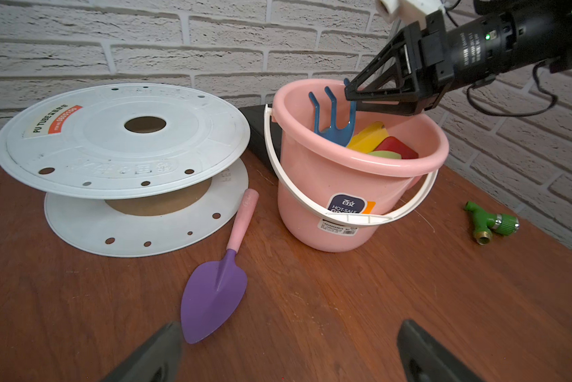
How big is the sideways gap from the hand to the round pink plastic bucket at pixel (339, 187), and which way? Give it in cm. Looks like 5.3 cm to the right.
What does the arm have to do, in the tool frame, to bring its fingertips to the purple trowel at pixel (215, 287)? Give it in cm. Shift 9.2 cm to the left, 12.9 cm down and 14.3 cm forward.
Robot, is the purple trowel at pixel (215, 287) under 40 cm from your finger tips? Yep
